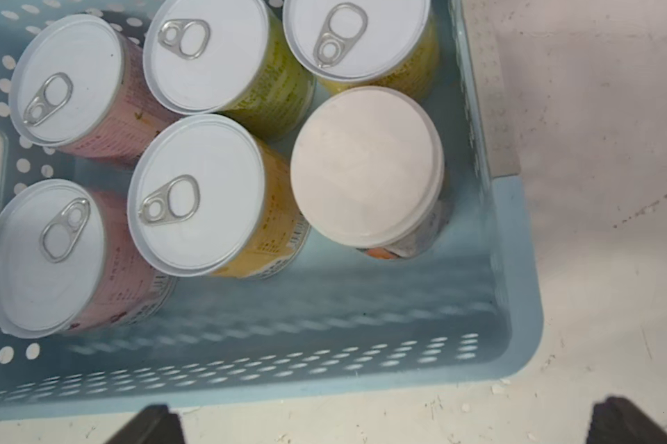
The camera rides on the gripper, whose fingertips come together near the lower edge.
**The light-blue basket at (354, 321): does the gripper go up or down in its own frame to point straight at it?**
down

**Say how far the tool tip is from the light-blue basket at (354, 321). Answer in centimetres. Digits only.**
16.6

